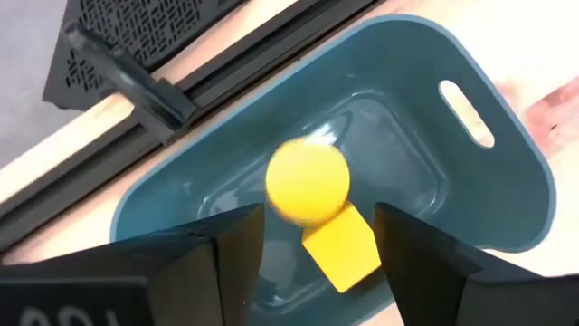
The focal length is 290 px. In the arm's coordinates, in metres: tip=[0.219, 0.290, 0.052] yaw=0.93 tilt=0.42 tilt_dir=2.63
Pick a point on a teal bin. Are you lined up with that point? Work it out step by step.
Teal bin: at (356, 100)
Spot straight below the gripper: (319, 217)
Offset right in the image ≈ 0.023 m
Offset up in the image ≈ 0.060 m
Image right, in the arm's axes = (cos(yaw), sin(yaw)) = (cos(0.93), sin(0.93)) = (0.598, 0.802)
Image up, in the arm's axes = (-sin(yaw), cos(yaw)) = (-0.802, 0.598)
Move = offset right * image right + offset up * image up = 0.023 * (0.598, 0.802) + 0.060 * (-0.802, 0.598) = (-0.034, 0.054) m
Target = tip + move = (0.219, 0.290) + (-0.034, 0.054) = (0.185, 0.344) m
Distance to move = sqrt((-0.034)^2 + 0.054^2) = 0.064 m
Lined up (within 0.02 m)? 0.064 >= 0.02, so no
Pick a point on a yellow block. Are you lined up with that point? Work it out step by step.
Yellow block: at (338, 243)
Spot straight below the gripper: (319, 217)
Offset right in the image ≈ 0.009 m
Offset up in the image ≈ -0.014 m
Image right, in the arm's axes = (cos(yaw), sin(yaw)) = (cos(0.93), sin(0.93)) = (0.598, 0.802)
Image up, in the arm's axes = (-sin(yaw), cos(yaw)) = (-0.802, 0.598)
Move = offset right * image right + offset up * image up = 0.009 * (0.598, 0.802) + (-0.014) * (-0.802, 0.598) = (0.017, -0.001) m
Target = tip + move = (0.219, 0.290) + (0.017, -0.001) = (0.236, 0.289) m
Distance to move = sqrt(0.017^2 + (-0.001)^2) = 0.017 m
Lined up (within 0.02 m)? 0.017 < 0.02, so yes
